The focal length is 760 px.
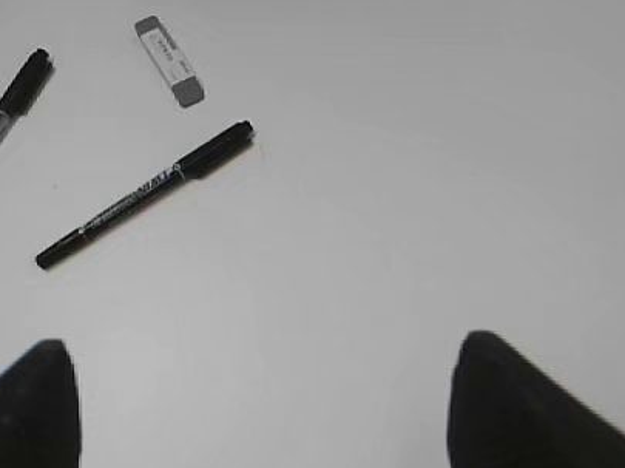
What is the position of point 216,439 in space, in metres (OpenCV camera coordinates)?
(-0.045, 0.097, 0.355)

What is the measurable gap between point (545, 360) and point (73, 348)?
0.765 feet

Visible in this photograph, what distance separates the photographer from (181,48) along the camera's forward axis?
464mm

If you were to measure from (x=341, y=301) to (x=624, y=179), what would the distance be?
16.9 centimetres

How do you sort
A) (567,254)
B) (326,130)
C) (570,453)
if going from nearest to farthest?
(570,453) < (567,254) < (326,130)

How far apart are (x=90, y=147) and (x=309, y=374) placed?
184mm

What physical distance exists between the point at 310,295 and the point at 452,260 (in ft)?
0.252

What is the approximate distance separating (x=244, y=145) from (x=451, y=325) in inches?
5.98

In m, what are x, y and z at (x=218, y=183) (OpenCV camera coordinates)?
(-0.053, -0.028, 0.420)

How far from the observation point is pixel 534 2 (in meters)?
0.479

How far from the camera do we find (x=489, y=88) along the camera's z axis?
45.0cm

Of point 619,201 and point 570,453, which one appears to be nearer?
point 570,453

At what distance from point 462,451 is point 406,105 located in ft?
1.135

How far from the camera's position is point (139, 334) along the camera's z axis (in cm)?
37.9

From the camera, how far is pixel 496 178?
1.383ft

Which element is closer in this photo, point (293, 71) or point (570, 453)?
point (570, 453)

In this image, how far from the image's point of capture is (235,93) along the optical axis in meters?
0.449

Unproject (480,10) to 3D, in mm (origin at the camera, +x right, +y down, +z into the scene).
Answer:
(104, -138, 477)

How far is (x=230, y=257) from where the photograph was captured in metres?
0.399

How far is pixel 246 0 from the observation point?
0.481m

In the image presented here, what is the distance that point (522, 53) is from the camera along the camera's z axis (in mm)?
462

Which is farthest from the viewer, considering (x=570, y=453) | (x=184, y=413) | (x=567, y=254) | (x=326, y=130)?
(x=326, y=130)
